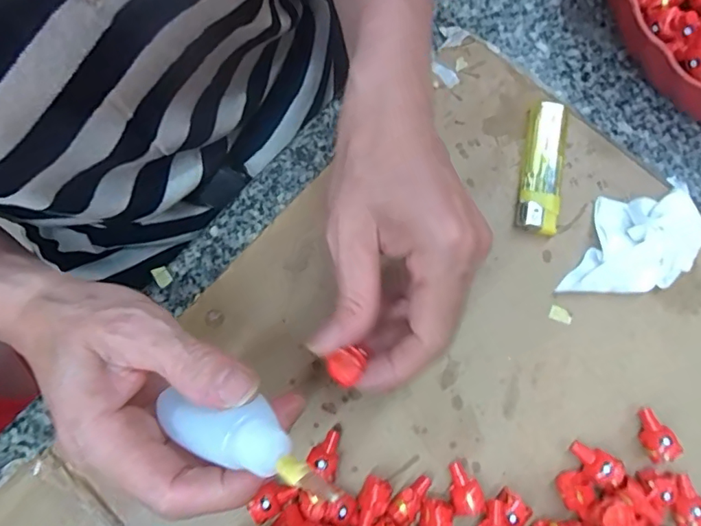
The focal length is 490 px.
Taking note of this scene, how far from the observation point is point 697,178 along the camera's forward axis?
11.65 inches

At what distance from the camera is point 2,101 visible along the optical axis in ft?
0.62

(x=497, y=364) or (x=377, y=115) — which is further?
(x=497, y=364)

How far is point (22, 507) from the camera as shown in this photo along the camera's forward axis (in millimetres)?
261

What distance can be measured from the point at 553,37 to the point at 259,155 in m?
0.22

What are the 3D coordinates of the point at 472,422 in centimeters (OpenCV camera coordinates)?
(6.6, 8.6, 26.2)

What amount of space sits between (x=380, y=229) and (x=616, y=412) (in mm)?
174

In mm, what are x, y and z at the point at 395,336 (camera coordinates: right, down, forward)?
(21, 35, 231)

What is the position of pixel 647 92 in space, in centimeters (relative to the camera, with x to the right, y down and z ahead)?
(19.0, -10.9, 30.7)

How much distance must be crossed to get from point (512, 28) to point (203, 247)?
0.24m

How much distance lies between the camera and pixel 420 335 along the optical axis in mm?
188

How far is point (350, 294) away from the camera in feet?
0.67

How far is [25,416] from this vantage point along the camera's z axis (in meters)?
0.28

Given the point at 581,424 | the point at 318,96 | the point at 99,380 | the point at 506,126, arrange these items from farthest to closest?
the point at 318,96, the point at 506,126, the point at 581,424, the point at 99,380

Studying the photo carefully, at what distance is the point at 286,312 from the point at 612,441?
7.47 inches

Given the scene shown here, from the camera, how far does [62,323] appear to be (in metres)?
0.20

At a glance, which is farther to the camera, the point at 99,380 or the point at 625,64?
the point at 625,64

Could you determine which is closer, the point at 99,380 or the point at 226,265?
the point at 99,380

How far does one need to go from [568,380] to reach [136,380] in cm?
21.6

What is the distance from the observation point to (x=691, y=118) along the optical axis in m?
0.30

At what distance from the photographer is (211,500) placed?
0.17 m

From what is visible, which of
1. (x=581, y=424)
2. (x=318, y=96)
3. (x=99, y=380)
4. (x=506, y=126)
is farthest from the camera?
(x=318, y=96)

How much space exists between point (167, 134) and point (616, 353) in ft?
0.91
